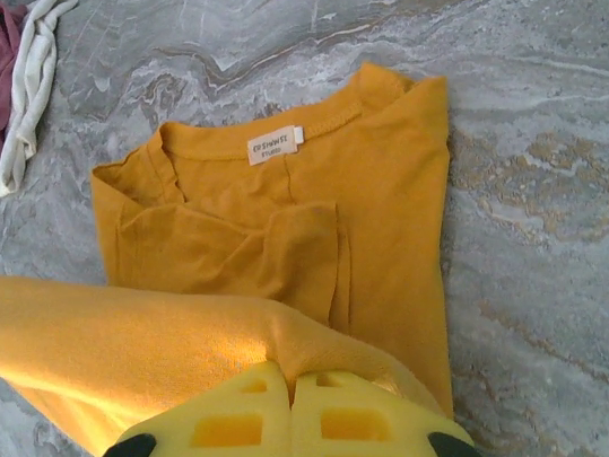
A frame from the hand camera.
the spot at (473, 270) camera range ... 207 mm
Distance (the spot at (68, 80), the spot at (560, 173)) ... 451 mm
measured depth of the spot at (389, 95) ... 231 mm
the spot at (549, 339)–the spot at (443, 204) distance ... 72 mm
